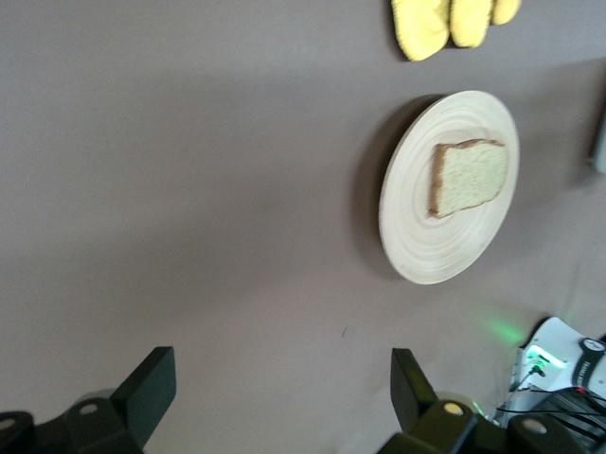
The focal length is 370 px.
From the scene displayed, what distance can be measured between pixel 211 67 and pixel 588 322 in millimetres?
1363

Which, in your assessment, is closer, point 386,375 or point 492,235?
point 492,235

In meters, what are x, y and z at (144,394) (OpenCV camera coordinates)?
(-0.054, 0.055, 0.122)

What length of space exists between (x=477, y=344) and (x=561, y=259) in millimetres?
326

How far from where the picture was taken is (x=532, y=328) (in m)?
0.970

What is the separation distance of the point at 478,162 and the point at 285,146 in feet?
1.051

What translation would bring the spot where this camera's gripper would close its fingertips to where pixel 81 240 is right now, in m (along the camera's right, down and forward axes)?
(-0.211, -0.053, 0.195)

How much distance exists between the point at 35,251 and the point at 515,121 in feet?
2.403

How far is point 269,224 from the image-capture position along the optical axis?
1.519ft

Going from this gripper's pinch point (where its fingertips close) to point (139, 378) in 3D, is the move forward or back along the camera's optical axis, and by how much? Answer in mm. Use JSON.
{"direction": "back", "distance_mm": 42}

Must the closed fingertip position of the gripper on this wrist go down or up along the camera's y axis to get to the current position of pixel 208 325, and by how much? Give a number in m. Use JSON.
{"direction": "down", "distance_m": 0.058}

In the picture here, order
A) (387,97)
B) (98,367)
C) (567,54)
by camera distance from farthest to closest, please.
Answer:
(567,54) > (387,97) > (98,367)

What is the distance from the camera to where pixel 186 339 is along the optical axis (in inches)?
17.86

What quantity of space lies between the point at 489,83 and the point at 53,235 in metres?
0.633

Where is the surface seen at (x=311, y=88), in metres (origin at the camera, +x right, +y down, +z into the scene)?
(0.006, -0.169, 0.432)

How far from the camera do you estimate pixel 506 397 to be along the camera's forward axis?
1.028 metres

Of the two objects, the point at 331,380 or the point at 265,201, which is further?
the point at 331,380

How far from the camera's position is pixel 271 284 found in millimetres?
494

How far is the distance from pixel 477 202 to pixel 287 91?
0.373 meters

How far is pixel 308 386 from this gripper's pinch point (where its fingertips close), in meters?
0.470

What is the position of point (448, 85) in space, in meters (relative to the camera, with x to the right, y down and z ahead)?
(0.212, -0.217, 0.543)

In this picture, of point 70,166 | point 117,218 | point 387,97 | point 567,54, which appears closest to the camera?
point 70,166

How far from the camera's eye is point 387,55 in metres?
0.471

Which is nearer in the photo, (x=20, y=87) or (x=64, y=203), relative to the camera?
(x=20, y=87)

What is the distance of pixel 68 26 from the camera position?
0.997 feet

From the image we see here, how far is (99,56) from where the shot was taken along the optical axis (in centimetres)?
32.1

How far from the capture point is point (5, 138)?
0.306 meters
